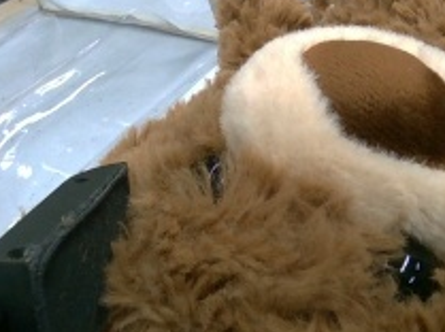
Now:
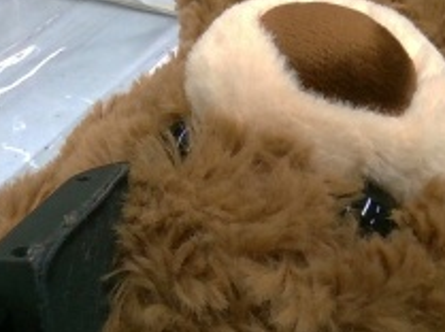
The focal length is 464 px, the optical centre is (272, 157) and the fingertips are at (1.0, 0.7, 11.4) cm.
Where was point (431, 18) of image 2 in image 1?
out of view
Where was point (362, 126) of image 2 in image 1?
[406, 179]
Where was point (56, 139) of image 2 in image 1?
[91, 162]
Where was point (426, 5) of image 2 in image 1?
out of view
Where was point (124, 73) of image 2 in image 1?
[160, 97]
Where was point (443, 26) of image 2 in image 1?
out of view
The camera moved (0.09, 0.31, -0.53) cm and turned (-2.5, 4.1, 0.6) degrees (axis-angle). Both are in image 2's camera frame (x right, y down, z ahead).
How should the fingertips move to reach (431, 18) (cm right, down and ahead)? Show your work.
Same point in image 1: out of view, so can't triangulate
Depth ≈ 13.8 cm
Right of the camera = (x − centre x) × depth / focal length = (431 − 272) × 13.8 / 464 = 4.7 cm
Down from the camera = (y − centre y) × depth / focal length = (18 − 157) × 13.8 / 464 = -4.1 cm
Offset = (right, down, depth) − fingertips = (4.7, -4.1, 13.8) − (1.0, 0.7, 11.4) = (3.7, -4.8, 2.4) cm
Would the fingertips close on that exact spot? no
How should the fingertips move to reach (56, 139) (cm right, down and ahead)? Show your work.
Same point in image 1: (91, 162)
Lens distortion: small
Without the rotation = (91, 162) rotated by (2.5, -4.1, -0.6) degrees = (51, 144)
Shift in x = 51 − 56 = -5 px, too small to triangulate
Depth ≈ 25.2 cm
Right of the camera = (x − centre x) × depth / focal length = (56 − 272) × 25.2 / 464 = -11.7 cm
Down from the camera = (y − centre y) × depth / focal length = (139 − 157) × 25.2 / 464 = -1.0 cm
Offset = (right, down, depth) − fingertips = (-11.7, -1.0, 25.2) − (1.0, 0.7, 11.4) = (-12.7, -1.7, 13.8) cm
Would the fingertips close on that exact spot? no
